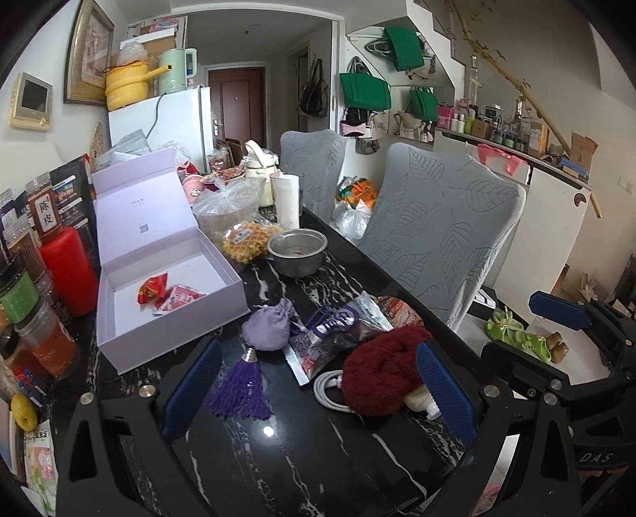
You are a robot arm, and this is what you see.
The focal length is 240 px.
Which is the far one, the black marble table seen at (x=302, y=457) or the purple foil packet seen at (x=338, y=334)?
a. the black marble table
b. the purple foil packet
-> b.
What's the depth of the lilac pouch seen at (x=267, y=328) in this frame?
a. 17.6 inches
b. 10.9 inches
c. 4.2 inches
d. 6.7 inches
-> b.
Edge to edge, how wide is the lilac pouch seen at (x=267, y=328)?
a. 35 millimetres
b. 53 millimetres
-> b.
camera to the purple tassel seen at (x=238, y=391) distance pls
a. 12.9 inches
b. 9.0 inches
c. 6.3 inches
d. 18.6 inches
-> b.
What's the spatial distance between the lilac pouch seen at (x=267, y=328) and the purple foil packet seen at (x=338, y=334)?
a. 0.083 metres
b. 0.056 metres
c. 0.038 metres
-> a.
